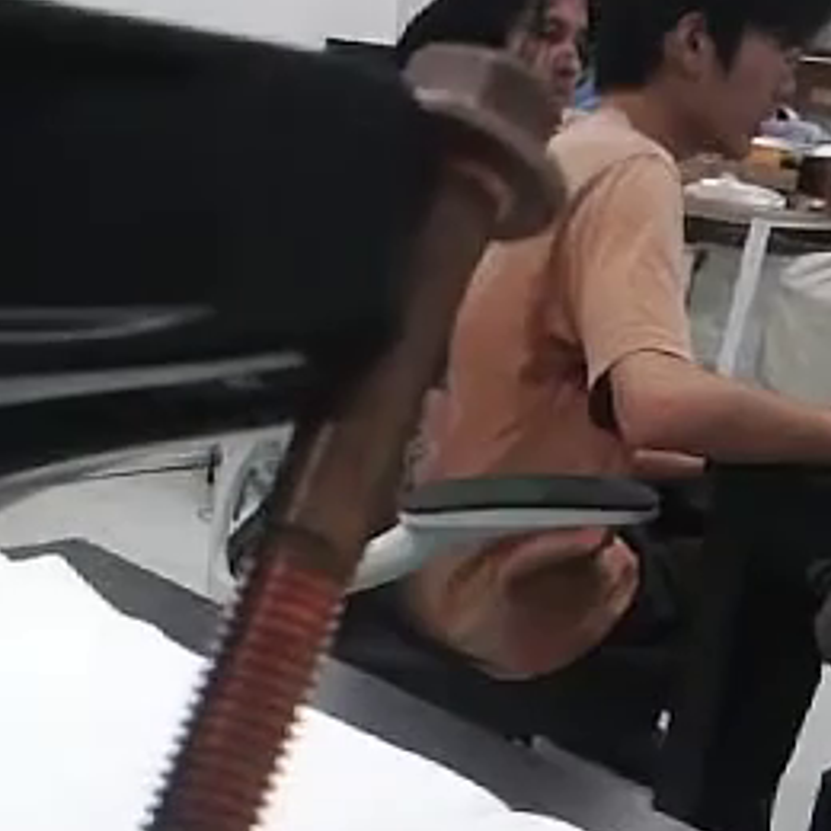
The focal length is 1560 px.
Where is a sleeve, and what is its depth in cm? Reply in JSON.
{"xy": [624, 241], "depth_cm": 148.7}
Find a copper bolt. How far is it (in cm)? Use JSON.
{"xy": [497, 186], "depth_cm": 13.3}
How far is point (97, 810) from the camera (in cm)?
62.7
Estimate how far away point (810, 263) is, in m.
4.930
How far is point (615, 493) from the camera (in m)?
1.555
